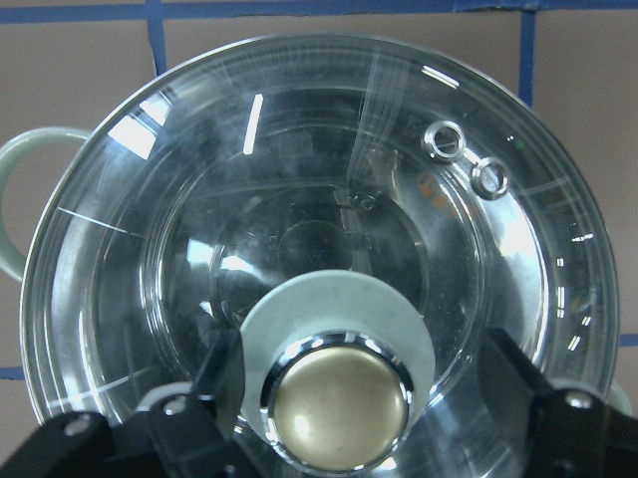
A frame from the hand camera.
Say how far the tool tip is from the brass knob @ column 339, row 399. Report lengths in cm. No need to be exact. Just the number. 3
